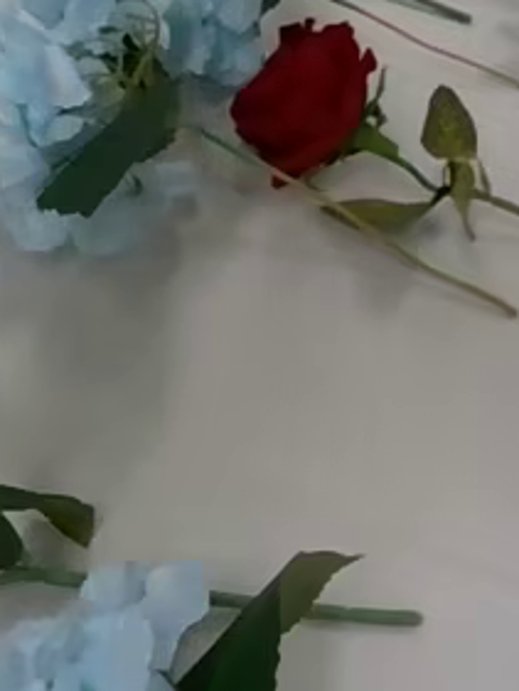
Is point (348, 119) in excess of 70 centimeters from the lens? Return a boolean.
false
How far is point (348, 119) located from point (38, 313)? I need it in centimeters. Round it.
19 centimeters
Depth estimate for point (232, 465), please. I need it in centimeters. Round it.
44 centimeters
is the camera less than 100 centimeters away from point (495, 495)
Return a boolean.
true
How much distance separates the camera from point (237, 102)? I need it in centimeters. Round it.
52 centimeters
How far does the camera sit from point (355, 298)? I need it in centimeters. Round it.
51 centimeters
